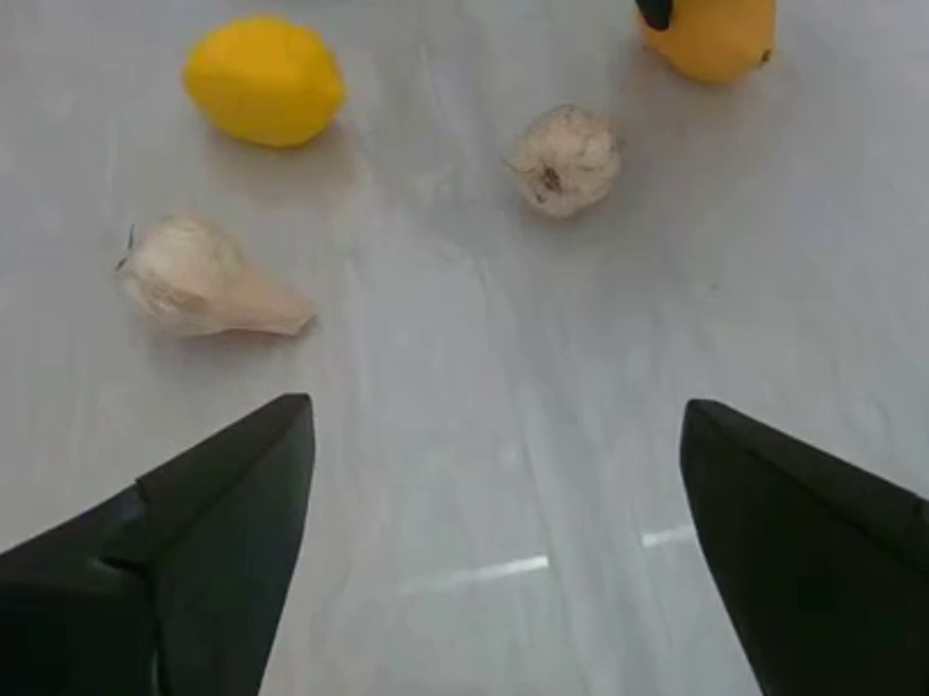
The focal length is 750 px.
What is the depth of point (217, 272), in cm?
25.3
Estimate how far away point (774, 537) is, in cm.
8.2
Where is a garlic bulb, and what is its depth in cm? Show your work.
Position in the image: (564, 158)
Endpoints: (518, 185), (614, 137)
Size in the image = sqrt((614 - 518)^2 + (185 - 137)^2) = 107 px
Actual size: about 4.0 cm
Depth = focal length * actual size / size in the image = 750 * 4.0 / 107 = 28.0 cm
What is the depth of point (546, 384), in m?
0.265
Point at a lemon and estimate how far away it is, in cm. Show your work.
Position in the image: (261, 71)
Endpoints: (217, 30), (319, 132)
Size in the image = sqrt((319 - 217)^2 + (132 - 30)^2) = 144 px
Actual size: about 5.6 cm
Depth = focal length * actual size / size in the image = 750 * 5.6 / 144 = 29.2 cm
